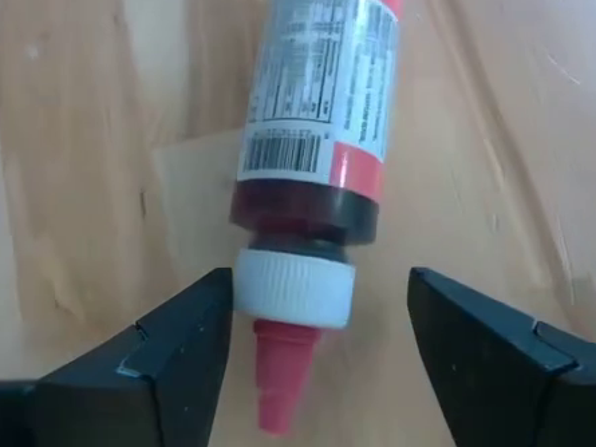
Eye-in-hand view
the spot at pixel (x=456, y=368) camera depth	8 cm
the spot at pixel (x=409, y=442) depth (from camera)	11 cm
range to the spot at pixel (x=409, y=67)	13 cm
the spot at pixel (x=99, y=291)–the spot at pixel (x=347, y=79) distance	9 cm
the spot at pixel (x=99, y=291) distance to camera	12 cm
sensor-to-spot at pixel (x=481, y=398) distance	8 cm
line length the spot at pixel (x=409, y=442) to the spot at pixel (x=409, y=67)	10 cm
